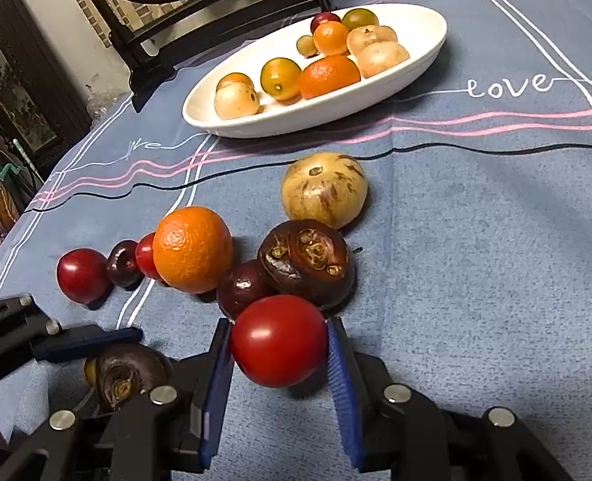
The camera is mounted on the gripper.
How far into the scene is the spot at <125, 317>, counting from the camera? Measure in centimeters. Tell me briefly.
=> Approximately 20.3 cm.
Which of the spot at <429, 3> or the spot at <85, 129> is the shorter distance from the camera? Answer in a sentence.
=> The spot at <429, 3> is closer to the camera.
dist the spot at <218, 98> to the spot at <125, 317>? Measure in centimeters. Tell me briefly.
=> 18.5 cm
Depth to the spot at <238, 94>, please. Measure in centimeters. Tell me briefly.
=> Roughly 26.2 cm from the viewpoint.
